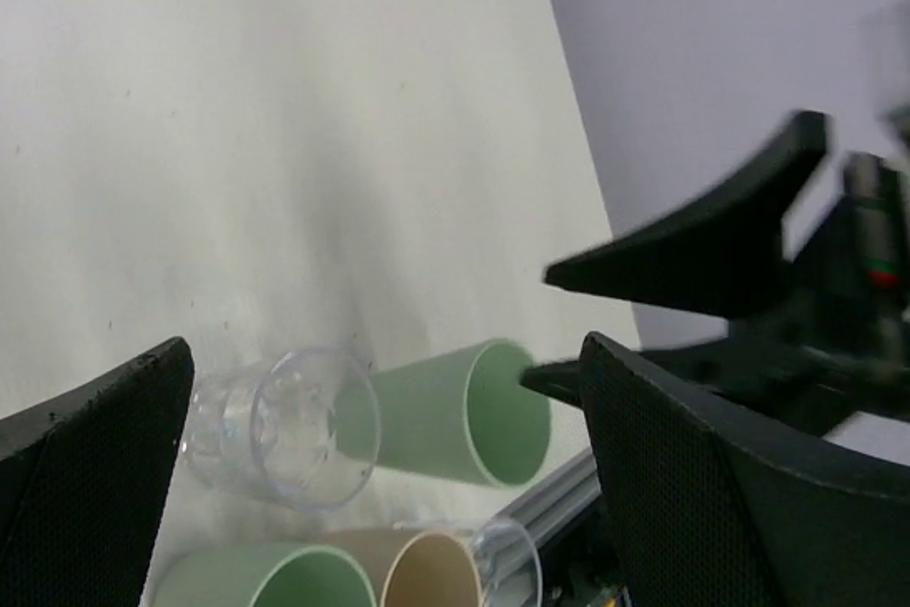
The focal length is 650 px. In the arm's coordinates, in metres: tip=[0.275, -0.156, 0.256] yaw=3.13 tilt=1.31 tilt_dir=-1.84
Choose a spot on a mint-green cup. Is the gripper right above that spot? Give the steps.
Mint-green cup: at (250, 604)
Where the gripper would land: (41, 424)
Offset right in the picture ≈ 0.061 m
Offset up in the picture ≈ -0.075 m
Picture right, in the arm's axes = (cos(yaw), sin(yaw)) = (cos(3.13), sin(3.13)) = (-1.000, 0.012)
Picture up, in the arm's axes = (-sin(yaw), cos(yaw)) = (-0.012, -1.000)
Move = offset right × picture right + offset up × picture up = 0.061 × (-1.000, 0.012) + (-0.075) × (-0.012, -1.000) = (-0.060, 0.076) m
Goal = tip + move = (0.275, -0.156) + (-0.060, 0.076) = (0.215, -0.080) m
Length of the move = √((-0.060)² + 0.076²) = 0.097 m
Lined up (within 0.02 m)? 0.097 ≥ 0.02, so no
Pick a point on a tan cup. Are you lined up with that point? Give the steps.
Tan cup: at (420, 571)
Where the gripper would land: (41, 424)
Offset right in the picture ≈ 0.198 m
Offset up in the picture ≈ -0.077 m
Picture right, in the arm's axes = (cos(yaw), sin(yaw)) = (cos(3.13), sin(3.13)) = (-1.000, 0.012)
Picture up, in the arm's axes = (-sin(yaw), cos(yaw)) = (-0.012, -1.000)
Move = offset right × picture right + offset up × picture up = 0.198 × (-1.000, 0.012) + (-0.077) × (-0.012, -1.000) = (-0.197, 0.079) m
Goal = tip + move = (0.275, -0.156) + (-0.197, 0.079) = (0.078, -0.077) m
Length of the move = √((-0.197)² + 0.079²) = 0.212 m
Lined up (within 0.02 m)? 0.212 ≥ 0.02, so no
